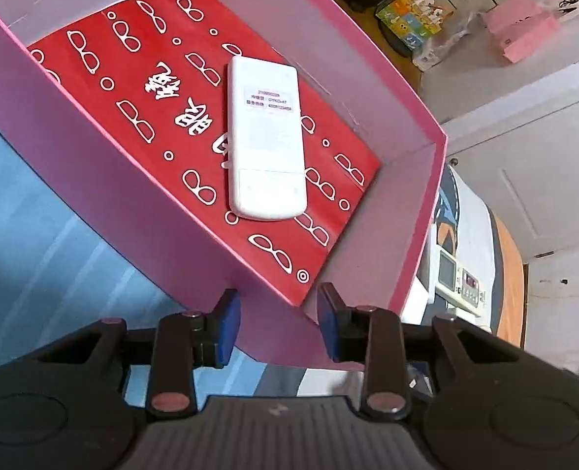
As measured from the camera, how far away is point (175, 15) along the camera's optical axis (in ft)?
0.761

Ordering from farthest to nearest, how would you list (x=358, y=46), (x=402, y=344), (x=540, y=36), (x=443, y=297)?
(x=540, y=36) → (x=443, y=297) → (x=358, y=46) → (x=402, y=344)

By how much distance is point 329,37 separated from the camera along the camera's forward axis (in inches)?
9.75

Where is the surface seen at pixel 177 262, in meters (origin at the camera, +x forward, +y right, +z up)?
(0.159, -0.050, -0.013)

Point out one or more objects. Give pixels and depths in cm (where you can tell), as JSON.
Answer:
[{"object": "white remote", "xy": [264, 137], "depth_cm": 24.6}, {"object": "pink box", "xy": [24, 103], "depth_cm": 12.1}, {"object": "red glasses-print card", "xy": [153, 103]}]

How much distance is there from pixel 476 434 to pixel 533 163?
1.530 metres

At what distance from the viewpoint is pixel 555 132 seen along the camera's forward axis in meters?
1.066

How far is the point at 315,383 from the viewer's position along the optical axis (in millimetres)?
253

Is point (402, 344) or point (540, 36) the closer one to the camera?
point (402, 344)

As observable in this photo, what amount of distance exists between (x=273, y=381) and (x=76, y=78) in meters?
0.233

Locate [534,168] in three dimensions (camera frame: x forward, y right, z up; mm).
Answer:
(1231, 993, 250)

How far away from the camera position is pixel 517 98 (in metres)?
1.051

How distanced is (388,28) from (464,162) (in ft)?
2.305

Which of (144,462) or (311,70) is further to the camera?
(311,70)

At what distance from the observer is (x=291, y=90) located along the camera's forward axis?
265 millimetres

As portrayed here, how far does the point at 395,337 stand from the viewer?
8.7cm

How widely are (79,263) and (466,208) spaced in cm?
51.5

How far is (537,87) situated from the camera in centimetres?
97.8
